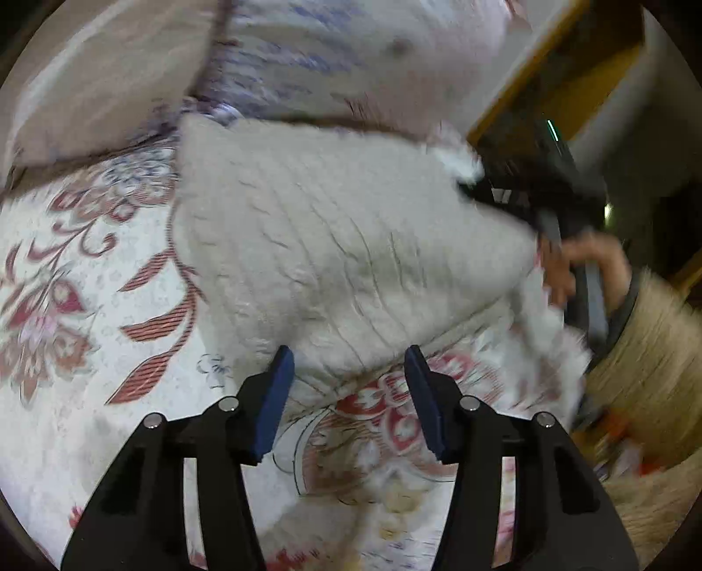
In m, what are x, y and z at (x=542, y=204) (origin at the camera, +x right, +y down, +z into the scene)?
(0.159, -0.068, 0.168)

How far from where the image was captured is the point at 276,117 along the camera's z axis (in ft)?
0.80

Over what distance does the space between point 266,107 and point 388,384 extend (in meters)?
0.28

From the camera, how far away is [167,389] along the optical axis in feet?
0.34

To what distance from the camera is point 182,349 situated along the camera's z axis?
0.378 feet

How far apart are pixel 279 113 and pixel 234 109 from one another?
5.2 centimetres

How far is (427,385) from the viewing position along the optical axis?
0.09 m

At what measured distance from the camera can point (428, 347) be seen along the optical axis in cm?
17.2

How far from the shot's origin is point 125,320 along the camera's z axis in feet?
0.34

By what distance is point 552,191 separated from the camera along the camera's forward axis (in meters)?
0.16

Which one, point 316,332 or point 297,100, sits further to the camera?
point 297,100

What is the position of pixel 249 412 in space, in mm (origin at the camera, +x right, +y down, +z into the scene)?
(-30, 38, 74)

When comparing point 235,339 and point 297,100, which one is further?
point 297,100

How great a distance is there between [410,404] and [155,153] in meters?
0.27

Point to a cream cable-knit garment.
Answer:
(342, 246)

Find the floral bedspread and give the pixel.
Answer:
(88, 308)

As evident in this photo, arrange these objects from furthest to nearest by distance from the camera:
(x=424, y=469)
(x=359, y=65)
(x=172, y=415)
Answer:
1. (x=359, y=65)
2. (x=424, y=469)
3. (x=172, y=415)

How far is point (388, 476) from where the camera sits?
0.391ft

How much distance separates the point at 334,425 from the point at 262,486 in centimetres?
4.9
